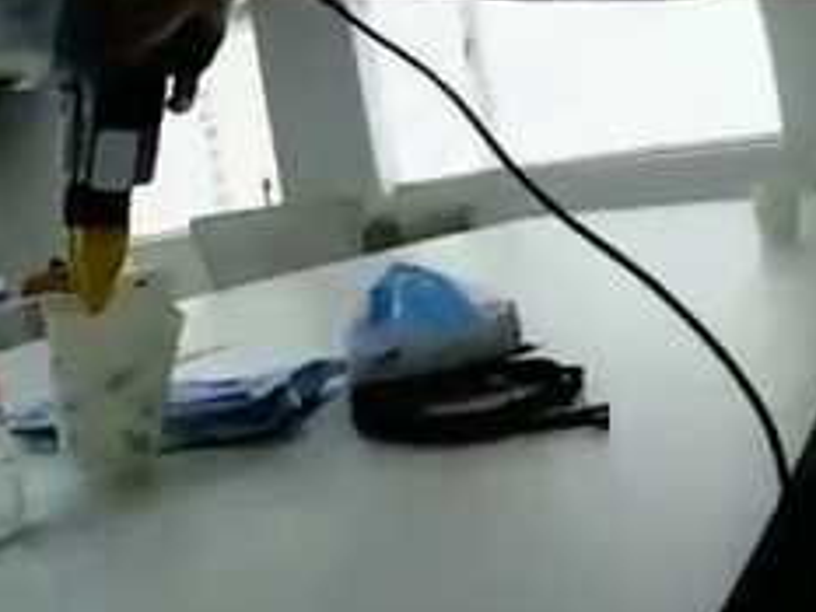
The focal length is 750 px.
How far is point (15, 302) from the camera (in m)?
3.452
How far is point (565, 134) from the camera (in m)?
2.657
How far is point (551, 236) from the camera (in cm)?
141.1
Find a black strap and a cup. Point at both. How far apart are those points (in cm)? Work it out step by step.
Black strap: at (460, 414), depth ≈ 34.9 cm
Cup: at (110, 358), depth ≈ 34.9 cm
Difference across the image ≈ 17.2 cm
Depth difference = 34.9 - 34.9 = 0.0 cm
Distance = sqrt(difference across the image^2 + depth difference^2) = sqrt(17.2^2 + 0.0^2) = 17.2 cm
